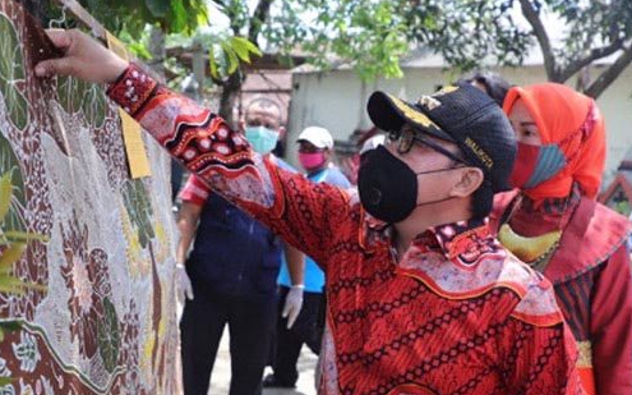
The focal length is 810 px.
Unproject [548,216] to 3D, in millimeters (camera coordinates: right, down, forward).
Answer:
(736, 60, 2521)

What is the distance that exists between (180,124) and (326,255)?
0.48 metres

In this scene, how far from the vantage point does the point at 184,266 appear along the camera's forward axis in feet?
13.6

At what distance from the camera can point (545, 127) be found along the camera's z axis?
2.47 metres

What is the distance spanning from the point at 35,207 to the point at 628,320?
5.67 feet

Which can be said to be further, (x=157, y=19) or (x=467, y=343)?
(x=157, y=19)

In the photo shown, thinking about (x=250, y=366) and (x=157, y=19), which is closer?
(x=157, y=19)

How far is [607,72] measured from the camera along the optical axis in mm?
10439

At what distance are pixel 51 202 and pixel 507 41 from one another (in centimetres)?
1038

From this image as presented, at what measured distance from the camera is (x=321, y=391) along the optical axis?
6.40 ft

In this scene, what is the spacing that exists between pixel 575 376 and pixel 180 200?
2.74 m

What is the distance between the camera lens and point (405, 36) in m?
12.7

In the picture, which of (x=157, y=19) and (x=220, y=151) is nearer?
(x=220, y=151)

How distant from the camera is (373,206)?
1.80 m

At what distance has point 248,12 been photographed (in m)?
9.58

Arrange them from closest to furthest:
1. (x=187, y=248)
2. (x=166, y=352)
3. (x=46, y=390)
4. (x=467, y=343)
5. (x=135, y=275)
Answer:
(x=46, y=390)
(x=467, y=343)
(x=135, y=275)
(x=166, y=352)
(x=187, y=248)

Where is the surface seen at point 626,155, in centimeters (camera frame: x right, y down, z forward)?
(534, -73, 1364)

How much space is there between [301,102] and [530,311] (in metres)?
20.1

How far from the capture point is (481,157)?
180 cm

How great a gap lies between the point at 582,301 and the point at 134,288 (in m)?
1.31

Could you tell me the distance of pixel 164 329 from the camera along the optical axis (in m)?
2.91

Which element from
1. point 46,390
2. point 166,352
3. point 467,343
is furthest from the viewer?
point 166,352

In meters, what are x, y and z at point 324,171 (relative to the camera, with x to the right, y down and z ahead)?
(0.06, -0.16, 5.20)
